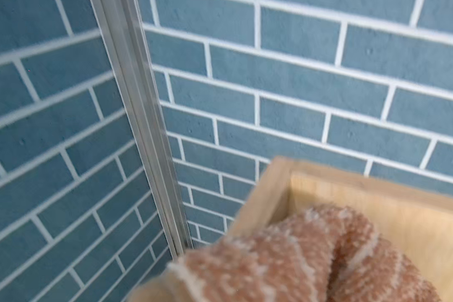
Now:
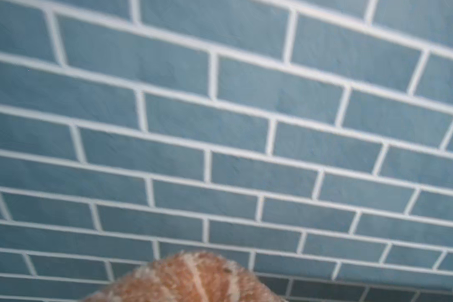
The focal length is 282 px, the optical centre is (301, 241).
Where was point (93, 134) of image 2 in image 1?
[357, 32]
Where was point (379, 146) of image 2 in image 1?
out of view
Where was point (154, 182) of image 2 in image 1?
[395, 91]
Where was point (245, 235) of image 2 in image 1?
out of view
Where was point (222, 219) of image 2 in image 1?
[451, 142]
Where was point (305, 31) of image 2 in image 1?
out of view
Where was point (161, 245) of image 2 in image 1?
[373, 165]
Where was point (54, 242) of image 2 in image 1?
[282, 149]
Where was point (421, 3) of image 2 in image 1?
out of view
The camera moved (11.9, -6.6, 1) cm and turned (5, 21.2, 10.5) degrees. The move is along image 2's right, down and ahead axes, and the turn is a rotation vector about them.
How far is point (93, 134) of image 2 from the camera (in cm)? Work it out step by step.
Match in image 1: (357, 32)
Lens distortion: small, but non-square pixels can throw off triangulation
Depth ≈ 27.5 cm
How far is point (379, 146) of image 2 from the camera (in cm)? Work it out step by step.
Match in image 1: out of view, so can't triangulate
Depth ≈ 30.5 cm
